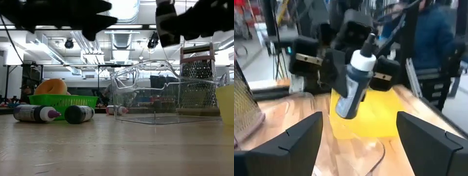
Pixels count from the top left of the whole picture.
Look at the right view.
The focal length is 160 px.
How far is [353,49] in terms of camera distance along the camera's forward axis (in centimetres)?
27.1

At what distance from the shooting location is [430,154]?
7.2 centimetres

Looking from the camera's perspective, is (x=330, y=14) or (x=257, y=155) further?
(x=330, y=14)

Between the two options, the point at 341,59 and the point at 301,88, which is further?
the point at 301,88

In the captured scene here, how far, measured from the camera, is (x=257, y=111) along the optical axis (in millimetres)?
417

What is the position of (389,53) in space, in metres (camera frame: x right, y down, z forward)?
(0.138, -0.126, 0.576)

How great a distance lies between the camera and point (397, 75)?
0.934ft

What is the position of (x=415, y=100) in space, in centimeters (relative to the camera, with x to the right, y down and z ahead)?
(21.9, 4.2, 54.0)

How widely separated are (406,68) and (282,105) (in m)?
0.465

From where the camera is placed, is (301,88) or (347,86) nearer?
(347,86)

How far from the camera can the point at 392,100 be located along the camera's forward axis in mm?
516

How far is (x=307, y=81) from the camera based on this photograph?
575mm

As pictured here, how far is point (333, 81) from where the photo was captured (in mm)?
228

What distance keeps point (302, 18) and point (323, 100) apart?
0.265 metres

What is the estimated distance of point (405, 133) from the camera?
0.095 m

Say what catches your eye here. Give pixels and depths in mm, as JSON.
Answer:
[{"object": "bottle", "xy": [355, 83], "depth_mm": 186}]

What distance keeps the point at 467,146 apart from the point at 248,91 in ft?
1.465

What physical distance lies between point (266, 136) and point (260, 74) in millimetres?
2650
